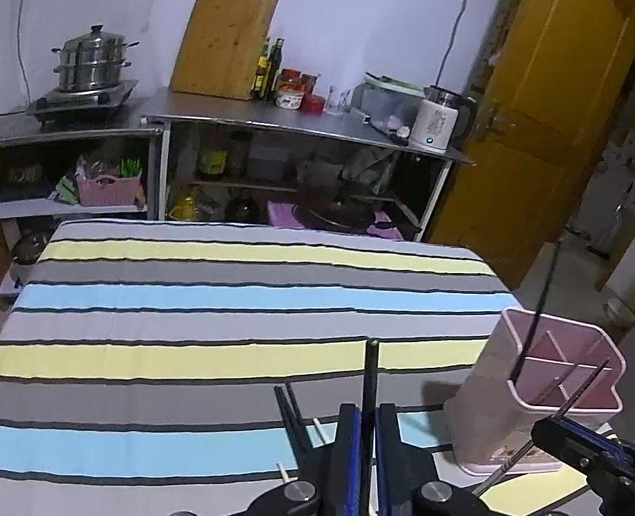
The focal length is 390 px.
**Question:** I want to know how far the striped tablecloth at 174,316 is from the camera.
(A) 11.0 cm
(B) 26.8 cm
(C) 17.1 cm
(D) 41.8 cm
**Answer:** (D) 41.8 cm

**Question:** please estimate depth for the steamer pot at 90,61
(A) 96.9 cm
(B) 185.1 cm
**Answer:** (A) 96.9 cm

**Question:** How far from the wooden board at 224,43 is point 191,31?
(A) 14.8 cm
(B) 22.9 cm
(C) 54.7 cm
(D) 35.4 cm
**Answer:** (A) 14.8 cm

